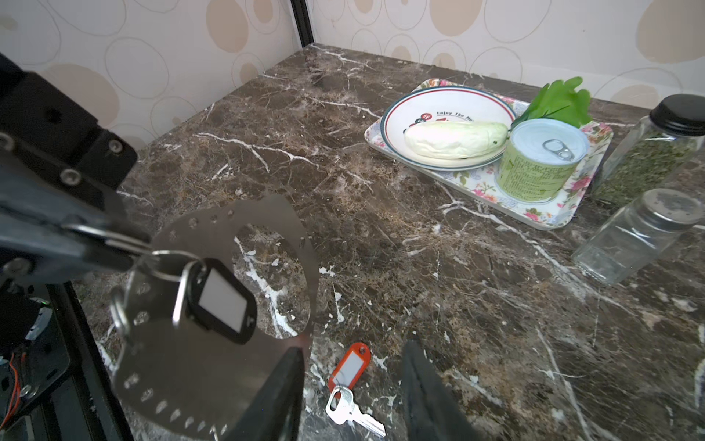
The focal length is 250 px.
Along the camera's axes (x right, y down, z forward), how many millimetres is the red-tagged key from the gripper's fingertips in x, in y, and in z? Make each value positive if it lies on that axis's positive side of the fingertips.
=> [2, 78, 138]
